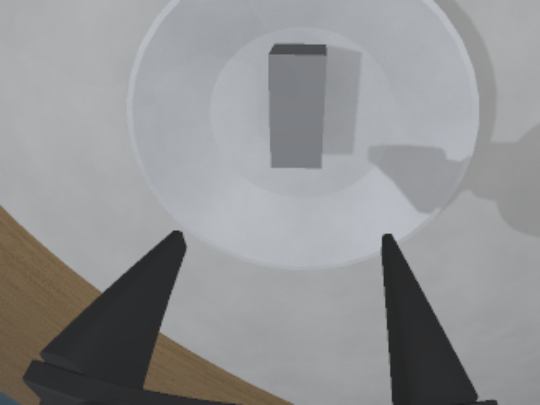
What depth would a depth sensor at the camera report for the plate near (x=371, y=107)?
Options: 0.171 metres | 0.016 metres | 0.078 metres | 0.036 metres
0.171 metres
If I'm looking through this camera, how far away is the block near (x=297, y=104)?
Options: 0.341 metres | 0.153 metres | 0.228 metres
0.153 metres
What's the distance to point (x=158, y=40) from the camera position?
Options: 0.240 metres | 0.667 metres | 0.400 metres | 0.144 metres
0.144 metres
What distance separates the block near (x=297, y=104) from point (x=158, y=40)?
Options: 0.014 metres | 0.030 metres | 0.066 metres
0.066 metres
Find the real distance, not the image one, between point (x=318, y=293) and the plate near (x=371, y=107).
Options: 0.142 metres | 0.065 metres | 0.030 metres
0.142 metres
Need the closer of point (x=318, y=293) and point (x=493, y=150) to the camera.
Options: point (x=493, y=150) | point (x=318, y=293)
point (x=493, y=150)
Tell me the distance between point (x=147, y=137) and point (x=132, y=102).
0.020 metres
